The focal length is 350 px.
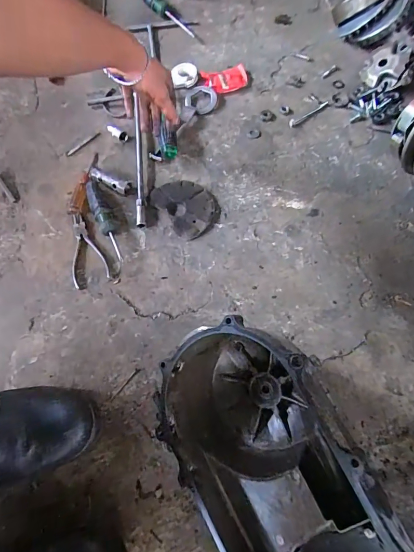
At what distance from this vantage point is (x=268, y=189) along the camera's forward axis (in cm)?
59.0

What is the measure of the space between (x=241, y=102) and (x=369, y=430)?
592 mm

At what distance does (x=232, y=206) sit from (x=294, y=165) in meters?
0.137

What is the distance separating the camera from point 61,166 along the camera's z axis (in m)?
0.613

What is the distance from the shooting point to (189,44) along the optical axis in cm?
72.0

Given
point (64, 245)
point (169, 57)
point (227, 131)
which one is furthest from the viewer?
point (169, 57)

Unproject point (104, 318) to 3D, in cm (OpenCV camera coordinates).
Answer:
(-14.8, 6.1, 50.3)

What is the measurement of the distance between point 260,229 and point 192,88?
1.080 feet

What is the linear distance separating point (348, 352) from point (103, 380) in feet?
1.089

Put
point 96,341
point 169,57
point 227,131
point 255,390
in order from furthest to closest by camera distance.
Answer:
point 169,57, point 227,131, point 96,341, point 255,390

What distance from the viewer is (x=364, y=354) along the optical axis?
47.1 centimetres

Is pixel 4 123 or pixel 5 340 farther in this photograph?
pixel 4 123

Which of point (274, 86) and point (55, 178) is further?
point (274, 86)

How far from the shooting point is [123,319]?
1.641ft

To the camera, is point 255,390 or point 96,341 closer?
point 255,390

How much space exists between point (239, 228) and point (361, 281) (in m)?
0.198

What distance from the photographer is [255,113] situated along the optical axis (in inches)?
25.88

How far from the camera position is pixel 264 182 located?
0.595m

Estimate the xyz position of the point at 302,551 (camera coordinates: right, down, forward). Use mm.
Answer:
(95, 276, 352)

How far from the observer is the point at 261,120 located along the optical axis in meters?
0.651

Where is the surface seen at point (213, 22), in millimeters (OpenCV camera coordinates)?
(14, -551, 758)

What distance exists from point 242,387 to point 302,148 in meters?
0.425

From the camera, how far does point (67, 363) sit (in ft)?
1.572
